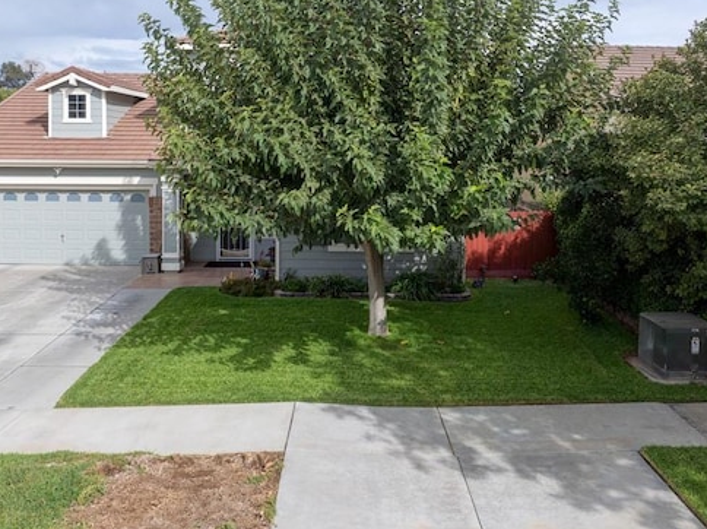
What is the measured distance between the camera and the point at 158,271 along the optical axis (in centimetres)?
1719

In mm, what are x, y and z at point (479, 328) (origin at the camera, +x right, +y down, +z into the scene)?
(2166, 1086, 11640)

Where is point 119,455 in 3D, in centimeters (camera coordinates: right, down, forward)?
(-226, 183, 667)

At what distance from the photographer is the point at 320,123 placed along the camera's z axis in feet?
26.2

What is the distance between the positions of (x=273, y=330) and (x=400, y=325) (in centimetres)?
221

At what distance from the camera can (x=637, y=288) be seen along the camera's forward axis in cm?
1065

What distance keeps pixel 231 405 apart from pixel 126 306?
6.24m

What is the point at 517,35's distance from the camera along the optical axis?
26.2ft

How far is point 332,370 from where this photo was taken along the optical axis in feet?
30.7

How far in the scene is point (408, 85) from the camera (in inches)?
314

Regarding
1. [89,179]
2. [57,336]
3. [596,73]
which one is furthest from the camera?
[89,179]

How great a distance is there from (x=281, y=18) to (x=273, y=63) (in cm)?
53

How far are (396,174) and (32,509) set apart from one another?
481cm

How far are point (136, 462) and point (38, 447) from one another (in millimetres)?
1194

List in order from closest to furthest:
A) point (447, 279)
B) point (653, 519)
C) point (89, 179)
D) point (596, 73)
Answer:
point (653, 519), point (596, 73), point (447, 279), point (89, 179)

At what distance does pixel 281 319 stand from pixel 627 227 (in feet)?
19.6

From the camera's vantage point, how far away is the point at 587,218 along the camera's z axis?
1057cm

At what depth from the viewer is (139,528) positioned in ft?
17.5

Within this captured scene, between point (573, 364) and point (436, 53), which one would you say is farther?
point (573, 364)

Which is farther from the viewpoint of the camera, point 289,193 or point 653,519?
point 289,193

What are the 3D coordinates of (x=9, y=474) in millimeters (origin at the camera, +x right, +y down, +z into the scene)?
(-3079, 1875, 6228)

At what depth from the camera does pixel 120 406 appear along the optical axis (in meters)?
8.06
